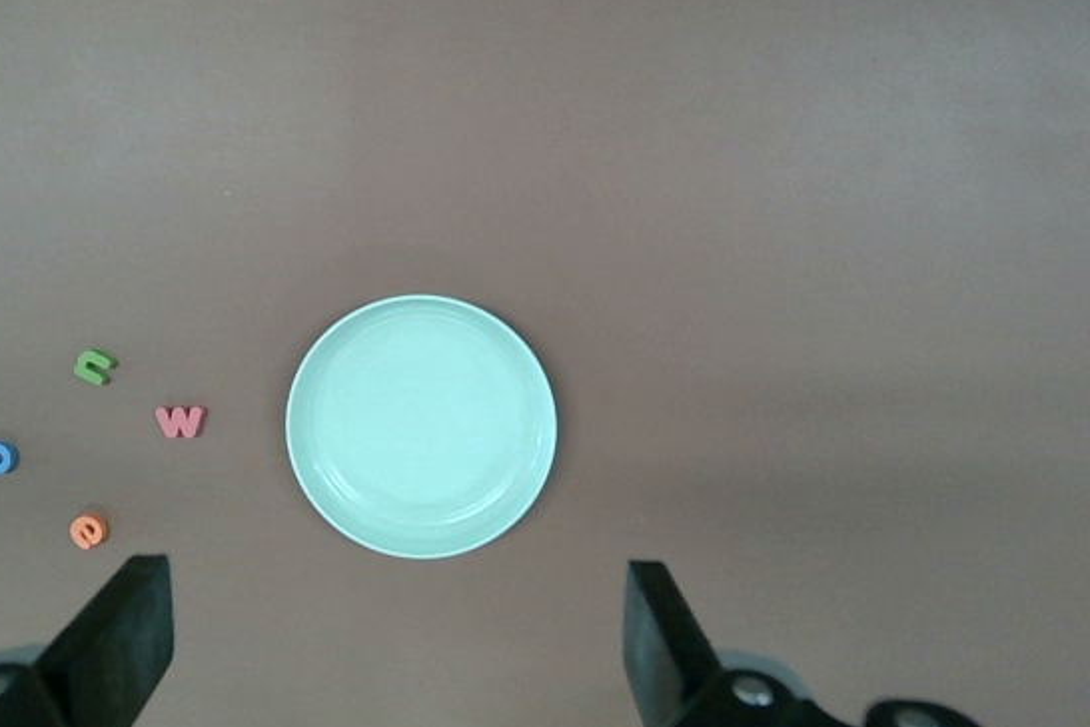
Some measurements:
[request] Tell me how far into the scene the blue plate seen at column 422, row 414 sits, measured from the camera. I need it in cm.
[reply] 58.2 centimeters
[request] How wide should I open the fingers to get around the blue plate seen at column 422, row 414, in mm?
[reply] 198 millimeters
